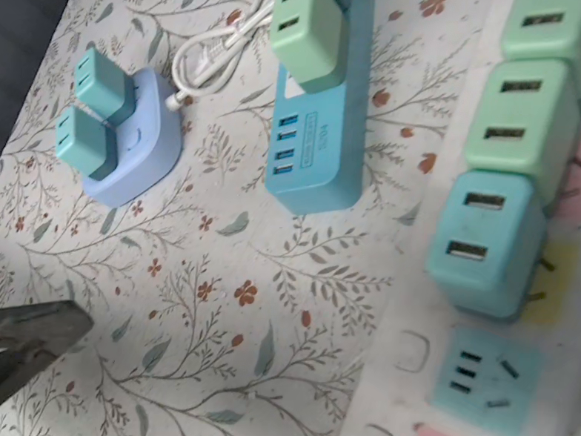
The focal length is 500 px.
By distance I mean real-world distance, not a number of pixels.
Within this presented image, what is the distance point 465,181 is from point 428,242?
5.2 centimetres

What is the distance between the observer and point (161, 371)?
33.6 cm

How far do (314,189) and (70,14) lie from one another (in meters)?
0.500

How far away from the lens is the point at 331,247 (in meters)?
0.307

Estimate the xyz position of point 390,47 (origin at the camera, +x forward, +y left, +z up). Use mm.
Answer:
(340, -58, 99)

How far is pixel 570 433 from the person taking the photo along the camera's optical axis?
20.1 cm

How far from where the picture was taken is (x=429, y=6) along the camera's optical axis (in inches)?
13.28

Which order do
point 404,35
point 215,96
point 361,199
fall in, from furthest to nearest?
point 215,96
point 404,35
point 361,199

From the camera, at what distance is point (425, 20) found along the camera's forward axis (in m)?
0.334

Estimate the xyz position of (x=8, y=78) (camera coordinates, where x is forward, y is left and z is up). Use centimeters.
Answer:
(62.8, 38.0, 17.5)

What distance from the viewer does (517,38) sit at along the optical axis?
0.210 metres

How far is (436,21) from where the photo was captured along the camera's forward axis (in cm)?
33.0

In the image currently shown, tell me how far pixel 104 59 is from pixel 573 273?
13.72 inches

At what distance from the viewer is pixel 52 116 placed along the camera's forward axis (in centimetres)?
55.7

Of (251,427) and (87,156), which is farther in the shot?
(87,156)

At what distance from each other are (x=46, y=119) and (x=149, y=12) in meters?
0.173

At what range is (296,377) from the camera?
28.5 centimetres

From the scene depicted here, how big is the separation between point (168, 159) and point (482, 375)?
27.4 cm

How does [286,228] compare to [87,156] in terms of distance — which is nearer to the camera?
[286,228]

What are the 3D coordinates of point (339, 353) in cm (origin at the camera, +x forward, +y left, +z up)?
(27.9, -2.4, -7.0)

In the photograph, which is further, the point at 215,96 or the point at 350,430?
the point at 215,96

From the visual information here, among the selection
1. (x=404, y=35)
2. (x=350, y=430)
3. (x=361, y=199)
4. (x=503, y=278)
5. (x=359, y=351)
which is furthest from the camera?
(x=404, y=35)
